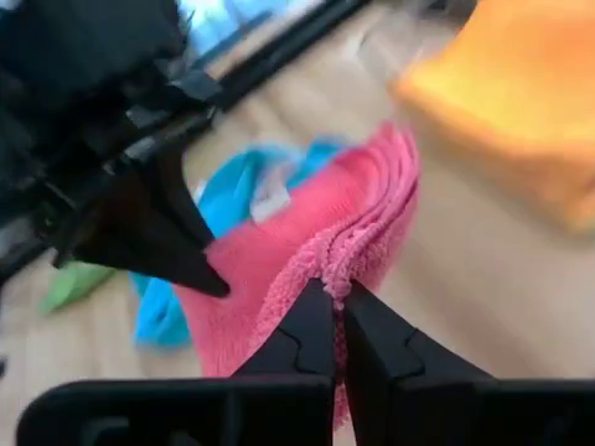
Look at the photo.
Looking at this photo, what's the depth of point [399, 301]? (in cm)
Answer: 32.6 centimeters, roughly.
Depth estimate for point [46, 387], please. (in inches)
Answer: About 17.4 inches.
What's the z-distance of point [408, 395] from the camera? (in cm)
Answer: Point [408, 395] sits about 5.6 centimeters away.
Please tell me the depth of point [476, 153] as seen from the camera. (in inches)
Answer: Roughly 13.2 inches.
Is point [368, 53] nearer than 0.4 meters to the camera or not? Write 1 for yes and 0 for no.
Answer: 0
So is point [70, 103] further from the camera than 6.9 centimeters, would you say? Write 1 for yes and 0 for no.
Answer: 1
